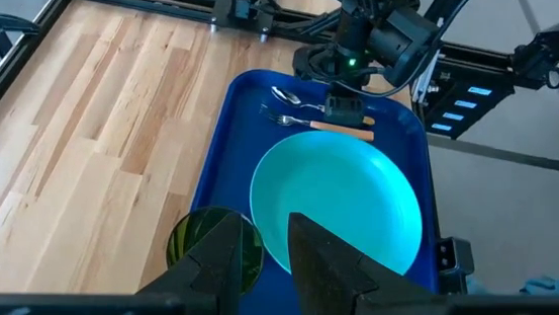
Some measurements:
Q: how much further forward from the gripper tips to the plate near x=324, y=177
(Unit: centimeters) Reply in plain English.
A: Only counting the approach direction, the plate near x=324, y=177 is forward of the fingertip plane by 40.3 centimeters.
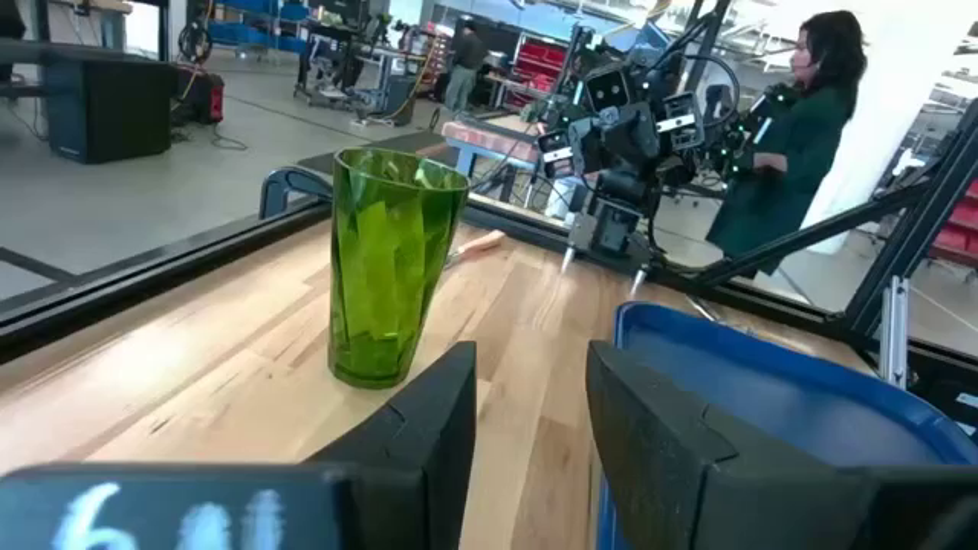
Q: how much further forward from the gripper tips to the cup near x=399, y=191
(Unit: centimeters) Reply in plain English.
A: Only counting the approach direction, the cup near x=399, y=191 is forward of the fingertip plane by 19.7 centimeters.
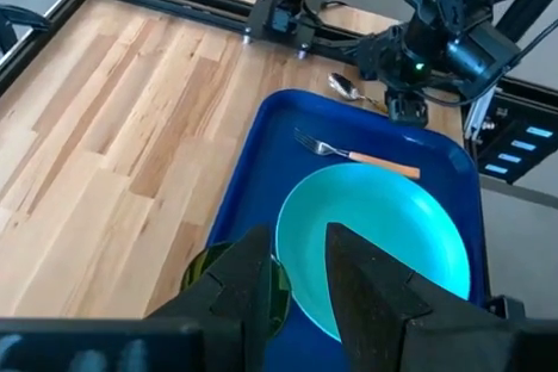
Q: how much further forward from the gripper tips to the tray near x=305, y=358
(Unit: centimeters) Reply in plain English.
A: Only counting the approach direction, the tray near x=305, y=358 is forward of the fingertip plane by 24.8 centimeters.
